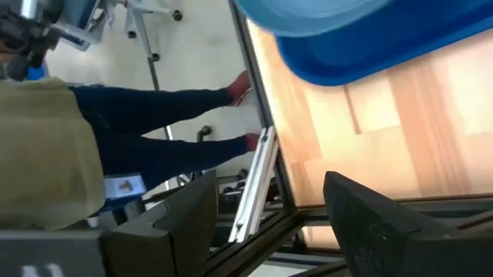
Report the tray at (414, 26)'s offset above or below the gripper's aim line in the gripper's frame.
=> up 2.9 inches
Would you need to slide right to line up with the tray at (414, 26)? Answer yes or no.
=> yes
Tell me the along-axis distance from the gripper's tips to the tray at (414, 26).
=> about 5.9 inches
